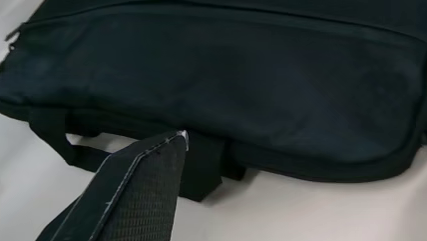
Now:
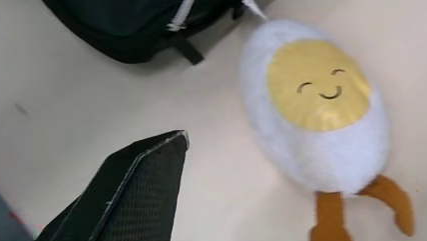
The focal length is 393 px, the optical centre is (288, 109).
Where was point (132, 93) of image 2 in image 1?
out of view
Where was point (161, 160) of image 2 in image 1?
on the gripper
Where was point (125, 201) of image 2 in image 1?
on the gripper
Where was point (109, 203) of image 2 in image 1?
on the gripper
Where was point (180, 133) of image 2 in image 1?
on the gripper
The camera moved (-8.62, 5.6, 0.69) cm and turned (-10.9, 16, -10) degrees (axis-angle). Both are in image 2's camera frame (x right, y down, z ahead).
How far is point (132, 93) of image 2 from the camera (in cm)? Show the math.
Same point in image 1: out of view, so can't triangulate
Depth: about 19.5 cm
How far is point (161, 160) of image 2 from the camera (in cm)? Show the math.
Same point in image 1: it moves with the camera, so can't triangulate
Depth: about 8.3 cm
